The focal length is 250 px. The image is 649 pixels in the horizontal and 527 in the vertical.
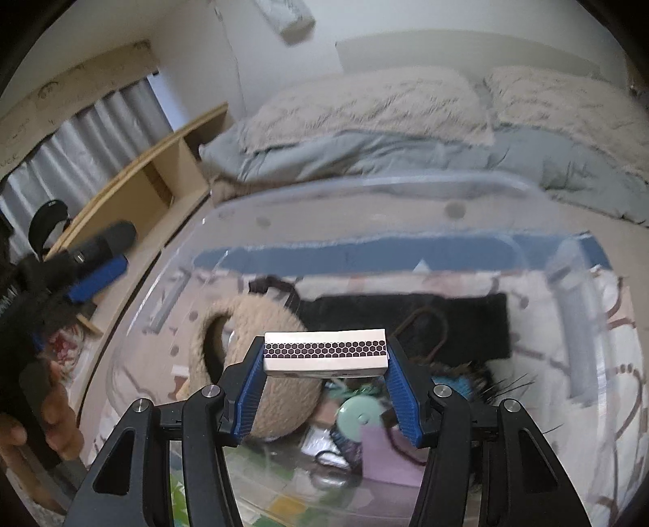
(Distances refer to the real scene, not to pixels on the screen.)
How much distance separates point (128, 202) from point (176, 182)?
0.767 ft

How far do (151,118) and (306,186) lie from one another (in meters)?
0.958

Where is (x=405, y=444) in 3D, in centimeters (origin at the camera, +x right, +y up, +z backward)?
(6.7, -14.0, -17.1)

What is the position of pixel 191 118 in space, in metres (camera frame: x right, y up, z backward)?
(-0.701, 0.827, -0.959)

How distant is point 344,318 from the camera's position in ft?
0.857

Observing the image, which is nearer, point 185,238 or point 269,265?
point 269,265

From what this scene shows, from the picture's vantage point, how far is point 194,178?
845 mm

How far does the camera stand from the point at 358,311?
10.25 inches

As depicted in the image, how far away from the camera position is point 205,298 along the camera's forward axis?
47.7 cm

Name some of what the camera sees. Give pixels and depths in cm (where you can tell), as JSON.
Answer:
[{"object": "fuzzy beige pouch", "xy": [285, 404], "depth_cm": 20.5}, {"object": "lilac card", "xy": [385, 458], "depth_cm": 18.0}, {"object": "black cloth", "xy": [406, 320], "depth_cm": 22.8}, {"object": "small white matchbox", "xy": [325, 356], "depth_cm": 10.3}, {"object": "clear plastic bin", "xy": [365, 191]}]

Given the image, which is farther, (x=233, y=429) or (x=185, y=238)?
(x=185, y=238)

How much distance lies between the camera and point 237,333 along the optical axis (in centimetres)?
21.2

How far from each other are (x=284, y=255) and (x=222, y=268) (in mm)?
147

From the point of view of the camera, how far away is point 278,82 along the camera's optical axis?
782mm

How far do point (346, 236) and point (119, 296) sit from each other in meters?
0.714

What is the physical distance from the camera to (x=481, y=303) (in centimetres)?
20.7

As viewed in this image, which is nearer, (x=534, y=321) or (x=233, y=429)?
(x=233, y=429)

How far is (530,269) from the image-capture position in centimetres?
27.8
